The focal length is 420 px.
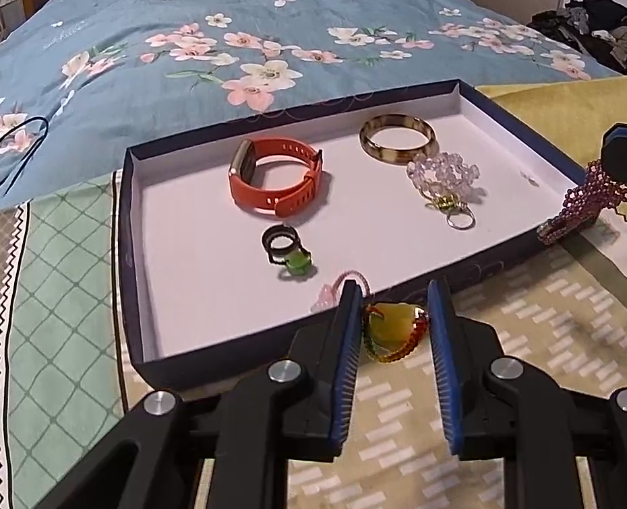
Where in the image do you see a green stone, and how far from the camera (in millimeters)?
(286, 250), 249 millimeters

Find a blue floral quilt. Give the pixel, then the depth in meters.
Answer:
(227, 48), 0.644 meters

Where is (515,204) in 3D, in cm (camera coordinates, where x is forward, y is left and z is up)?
(27.0, -14.3, 3.3)

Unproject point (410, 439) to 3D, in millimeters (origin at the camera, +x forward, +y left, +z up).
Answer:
(171, -39, -85)

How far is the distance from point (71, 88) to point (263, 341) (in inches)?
26.39

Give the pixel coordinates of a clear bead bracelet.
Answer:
(446,176)

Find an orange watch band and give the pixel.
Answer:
[274, 180]

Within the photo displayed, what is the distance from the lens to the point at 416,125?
1.103ft

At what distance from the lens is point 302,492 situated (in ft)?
0.52

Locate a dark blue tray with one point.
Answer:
(139,284)

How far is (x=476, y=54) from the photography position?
706mm

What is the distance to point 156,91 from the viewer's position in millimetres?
517

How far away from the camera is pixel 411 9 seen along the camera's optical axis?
0.94m

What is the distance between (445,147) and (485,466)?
0.829 ft

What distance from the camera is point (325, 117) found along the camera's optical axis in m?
0.33

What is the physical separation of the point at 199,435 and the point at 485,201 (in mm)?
254

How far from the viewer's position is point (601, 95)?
38.2cm

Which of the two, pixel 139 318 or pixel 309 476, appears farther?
pixel 139 318

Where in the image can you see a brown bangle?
(397, 136)

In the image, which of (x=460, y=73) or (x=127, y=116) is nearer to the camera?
(x=127, y=116)

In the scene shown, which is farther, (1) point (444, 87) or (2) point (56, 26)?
(2) point (56, 26)

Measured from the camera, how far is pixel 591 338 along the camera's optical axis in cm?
19.0

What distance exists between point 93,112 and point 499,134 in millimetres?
510
